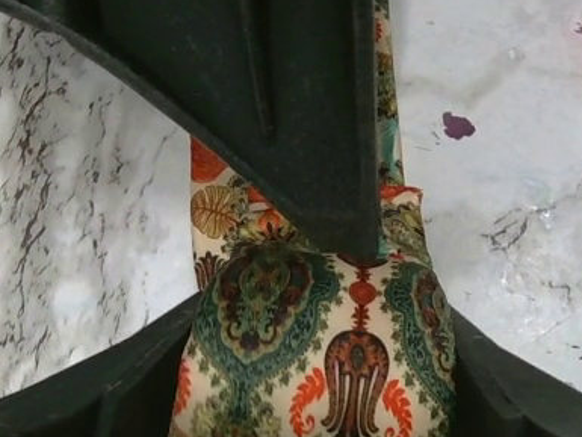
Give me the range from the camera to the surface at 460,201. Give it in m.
0.159 meters
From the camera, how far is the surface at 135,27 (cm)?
12.5 centimeters
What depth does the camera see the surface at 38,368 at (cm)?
15.6 centimeters
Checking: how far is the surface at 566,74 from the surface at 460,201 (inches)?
2.0 inches
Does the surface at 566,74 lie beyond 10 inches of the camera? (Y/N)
N
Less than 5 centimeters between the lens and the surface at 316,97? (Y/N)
N
